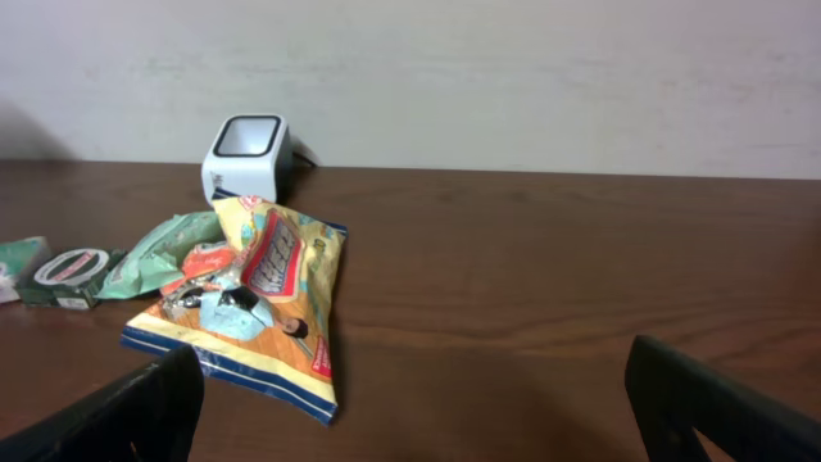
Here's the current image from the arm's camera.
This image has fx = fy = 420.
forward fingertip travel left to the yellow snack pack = 13.1 cm
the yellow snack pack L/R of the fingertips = Left
